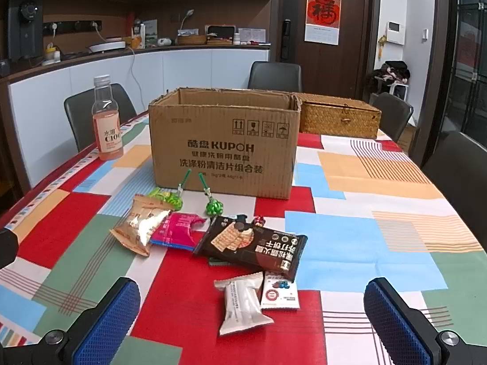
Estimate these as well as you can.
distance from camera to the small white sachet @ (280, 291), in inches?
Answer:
The camera is 10.7 in from the small white sachet @ (280, 291).
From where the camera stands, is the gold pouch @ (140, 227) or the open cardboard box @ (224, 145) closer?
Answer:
The gold pouch is closest.
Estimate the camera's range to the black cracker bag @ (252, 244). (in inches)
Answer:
About 12.1 in from the camera.
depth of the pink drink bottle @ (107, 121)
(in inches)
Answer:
Roughly 20.2 in from the viewpoint.
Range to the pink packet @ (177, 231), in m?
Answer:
Its depth is about 0.324 m.
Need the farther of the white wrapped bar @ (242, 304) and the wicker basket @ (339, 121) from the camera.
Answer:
That would be the wicker basket.
